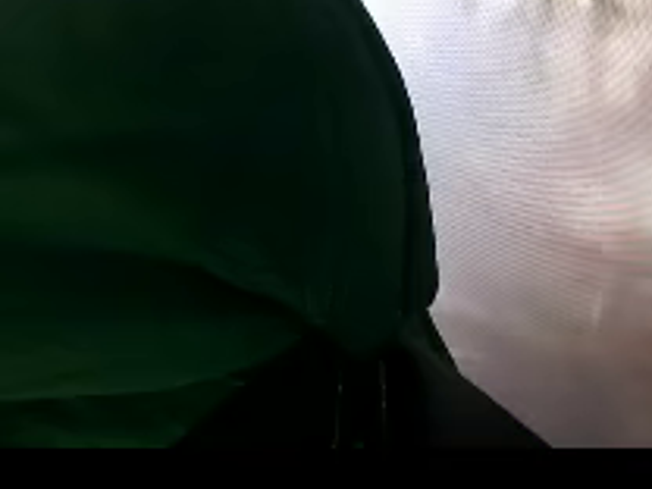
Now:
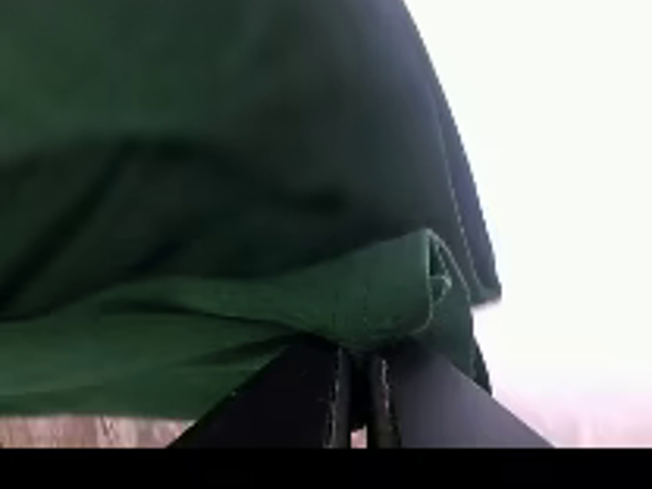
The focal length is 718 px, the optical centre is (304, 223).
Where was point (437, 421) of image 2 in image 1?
on the gripper
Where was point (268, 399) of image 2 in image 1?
on the gripper
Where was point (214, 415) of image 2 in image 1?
on the gripper
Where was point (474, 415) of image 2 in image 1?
on the gripper
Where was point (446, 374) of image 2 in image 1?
on the gripper
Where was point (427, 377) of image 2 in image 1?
on the gripper
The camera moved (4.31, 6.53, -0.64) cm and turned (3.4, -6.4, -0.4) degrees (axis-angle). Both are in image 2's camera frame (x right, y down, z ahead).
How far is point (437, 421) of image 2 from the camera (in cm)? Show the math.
Match in image 1: it moves with the camera, so can't triangulate
Depth by eye: about 10.9 cm
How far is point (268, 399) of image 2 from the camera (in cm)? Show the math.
Match in image 1: it moves with the camera, so can't triangulate
Depth by eye: about 11.2 cm
